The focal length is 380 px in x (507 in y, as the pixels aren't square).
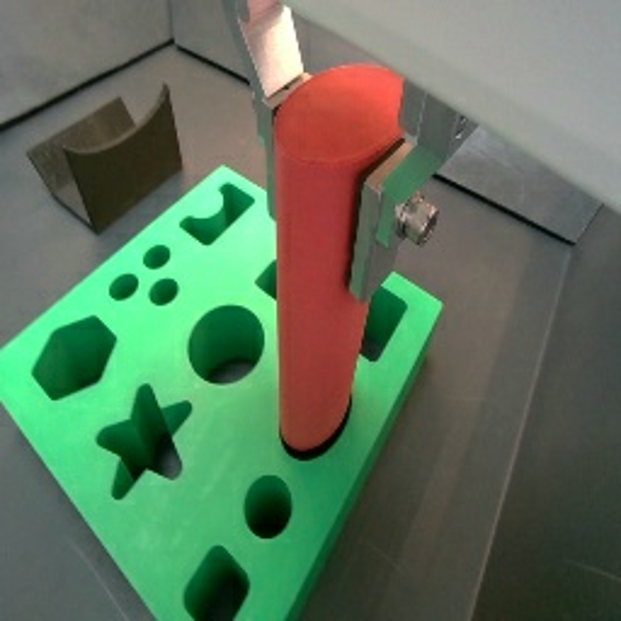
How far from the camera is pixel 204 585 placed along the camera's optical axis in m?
0.208

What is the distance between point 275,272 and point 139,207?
0.660 ft

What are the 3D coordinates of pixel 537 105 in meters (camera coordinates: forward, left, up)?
(0.061, -0.038, 0.025)

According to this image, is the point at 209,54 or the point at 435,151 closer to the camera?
the point at 435,151

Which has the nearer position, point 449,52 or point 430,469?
point 449,52

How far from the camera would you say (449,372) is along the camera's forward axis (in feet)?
1.036

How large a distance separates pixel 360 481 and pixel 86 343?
0.708 feet

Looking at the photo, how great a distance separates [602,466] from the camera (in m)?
0.200

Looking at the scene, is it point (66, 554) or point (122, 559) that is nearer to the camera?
point (122, 559)

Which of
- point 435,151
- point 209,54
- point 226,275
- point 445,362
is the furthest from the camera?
point 209,54

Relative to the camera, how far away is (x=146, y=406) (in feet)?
0.841

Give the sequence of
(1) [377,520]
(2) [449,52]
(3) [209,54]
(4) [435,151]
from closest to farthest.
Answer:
(2) [449,52] < (4) [435,151] < (1) [377,520] < (3) [209,54]

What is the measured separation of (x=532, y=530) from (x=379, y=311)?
0.494 feet

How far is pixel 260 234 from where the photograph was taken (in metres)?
0.323

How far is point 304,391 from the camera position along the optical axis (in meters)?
0.180

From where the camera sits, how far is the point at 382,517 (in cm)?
25.6

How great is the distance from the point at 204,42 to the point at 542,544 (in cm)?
63.5

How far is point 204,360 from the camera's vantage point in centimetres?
29.8

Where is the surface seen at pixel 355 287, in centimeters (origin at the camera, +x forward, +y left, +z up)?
(13.3, -1.8, 0.7)

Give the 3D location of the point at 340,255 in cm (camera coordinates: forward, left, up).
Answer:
(13.1, -1.3, 1.5)

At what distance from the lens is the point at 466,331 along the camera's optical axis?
1.111 ft

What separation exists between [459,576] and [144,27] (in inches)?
27.01

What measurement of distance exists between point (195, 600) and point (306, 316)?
5.42 inches
